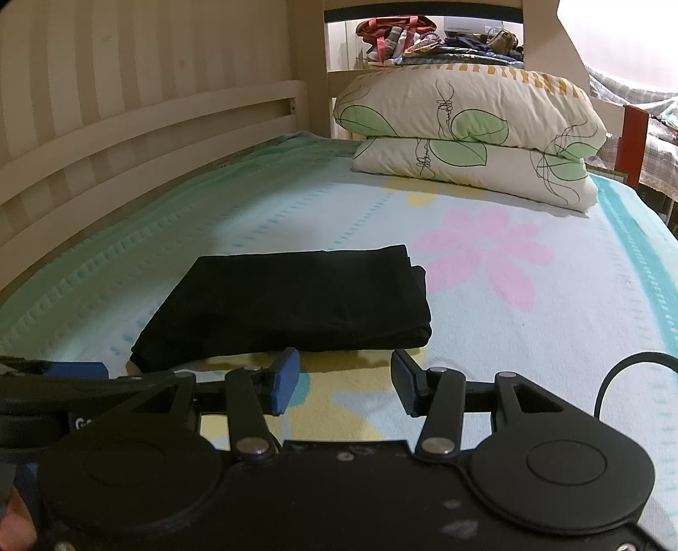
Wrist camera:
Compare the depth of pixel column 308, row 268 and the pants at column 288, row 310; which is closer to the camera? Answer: The pants at column 288, row 310.
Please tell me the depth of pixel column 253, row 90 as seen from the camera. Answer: 0.862 m.
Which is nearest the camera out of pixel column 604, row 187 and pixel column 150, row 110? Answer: Pixel column 150, row 110.
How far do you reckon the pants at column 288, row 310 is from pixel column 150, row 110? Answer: 0.647 m.
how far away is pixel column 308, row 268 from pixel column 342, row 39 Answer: 1.396 m.
